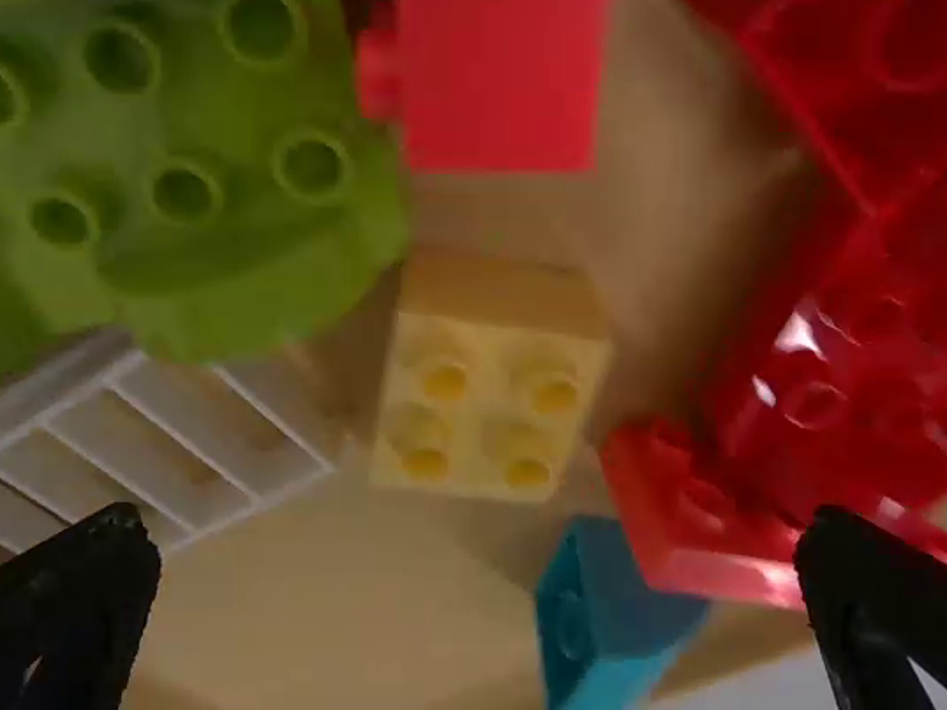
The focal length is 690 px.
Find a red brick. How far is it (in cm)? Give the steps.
Position in the image: (499, 23)
Endpoints: (376, 18), (603, 18)
Size in the image = 603 - 376 = 227 px
Actual size ≈ 2.4 cm
Depth = focal length × actual size / size in the image = 690 × 2.4 / 227 = 7.3 cm
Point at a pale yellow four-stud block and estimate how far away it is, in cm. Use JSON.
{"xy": [492, 374], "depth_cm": 10.4}
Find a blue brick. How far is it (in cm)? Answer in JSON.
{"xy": [602, 633], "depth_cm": 13.3}
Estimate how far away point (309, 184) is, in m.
0.084
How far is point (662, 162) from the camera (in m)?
0.107
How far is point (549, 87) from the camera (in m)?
0.070
